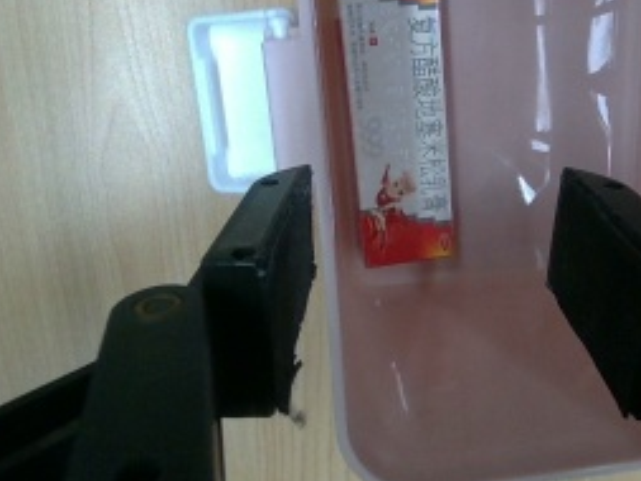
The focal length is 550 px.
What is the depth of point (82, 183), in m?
0.25
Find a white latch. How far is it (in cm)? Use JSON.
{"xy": [236, 99], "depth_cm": 14.1}
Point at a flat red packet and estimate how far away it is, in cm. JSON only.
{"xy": [396, 87], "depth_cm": 22.3}
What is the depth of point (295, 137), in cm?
11.1
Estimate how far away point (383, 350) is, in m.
0.22
